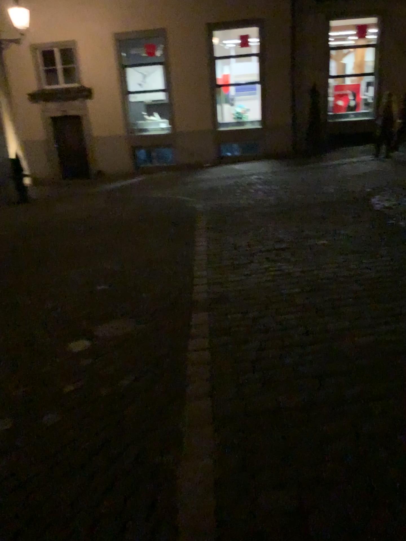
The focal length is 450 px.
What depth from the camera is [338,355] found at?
2.66 metres

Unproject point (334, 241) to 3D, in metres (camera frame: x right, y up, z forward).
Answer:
(1.43, 0.26, 4.89)

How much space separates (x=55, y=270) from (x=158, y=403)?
294cm

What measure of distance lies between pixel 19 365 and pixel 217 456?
1.56 metres

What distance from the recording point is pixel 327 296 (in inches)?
139

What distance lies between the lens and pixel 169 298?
3912mm

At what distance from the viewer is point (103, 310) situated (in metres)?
3.75

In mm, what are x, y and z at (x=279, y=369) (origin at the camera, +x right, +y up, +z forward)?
(444, -607, 2604)

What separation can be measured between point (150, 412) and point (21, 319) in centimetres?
182

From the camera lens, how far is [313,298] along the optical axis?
3.53 meters

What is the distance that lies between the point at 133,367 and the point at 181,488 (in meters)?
1.06

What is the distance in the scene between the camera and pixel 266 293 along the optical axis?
3.73 m

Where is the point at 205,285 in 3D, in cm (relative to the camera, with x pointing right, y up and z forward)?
(3, -19, 410)

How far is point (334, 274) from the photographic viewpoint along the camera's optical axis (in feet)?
12.9

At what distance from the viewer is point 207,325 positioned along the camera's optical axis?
329cm

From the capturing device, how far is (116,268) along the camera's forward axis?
4.86m
